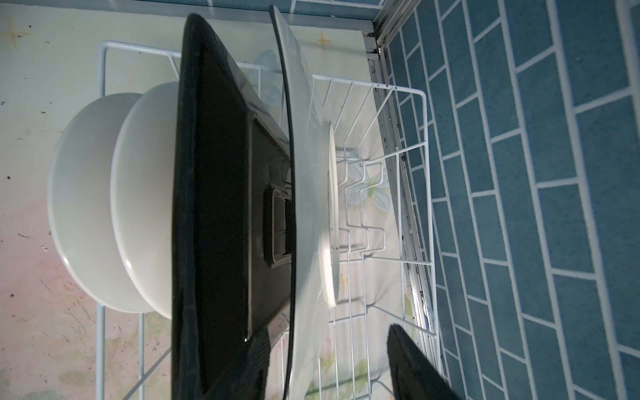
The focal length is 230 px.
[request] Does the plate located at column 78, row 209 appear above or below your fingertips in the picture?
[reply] Above
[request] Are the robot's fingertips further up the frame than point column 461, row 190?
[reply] No
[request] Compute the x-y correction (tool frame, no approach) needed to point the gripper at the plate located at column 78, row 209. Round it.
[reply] Left: 15 cm; up: 3 cm
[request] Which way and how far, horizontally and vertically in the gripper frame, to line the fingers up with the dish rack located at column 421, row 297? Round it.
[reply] Right: 18 cm; down: 23 cm
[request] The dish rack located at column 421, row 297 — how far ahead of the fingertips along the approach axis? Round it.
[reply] 24 cm
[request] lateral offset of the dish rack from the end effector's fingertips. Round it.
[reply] Right: 18 cm
